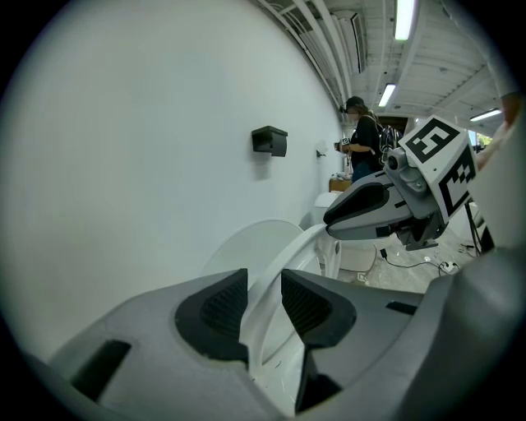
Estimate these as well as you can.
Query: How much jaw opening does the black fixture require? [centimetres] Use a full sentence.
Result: The width of the black fixture is 11.8 cm.
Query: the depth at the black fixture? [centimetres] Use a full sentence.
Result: The z-distance from the camera to the black fixture is 50.4 cm.
